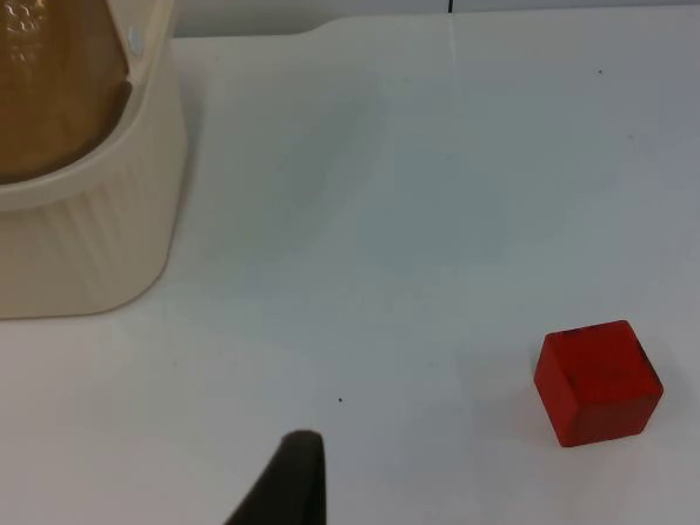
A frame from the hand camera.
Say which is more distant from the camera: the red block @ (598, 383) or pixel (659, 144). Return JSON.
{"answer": "pixel (659, 144)"}

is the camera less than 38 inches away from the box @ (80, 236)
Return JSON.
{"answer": true}

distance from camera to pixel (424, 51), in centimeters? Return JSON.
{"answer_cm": 69.1}

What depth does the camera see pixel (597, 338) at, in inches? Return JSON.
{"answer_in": 15.2}

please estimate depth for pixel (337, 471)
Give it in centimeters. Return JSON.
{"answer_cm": 39.6}

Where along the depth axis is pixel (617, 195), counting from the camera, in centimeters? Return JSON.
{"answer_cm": 54.2}

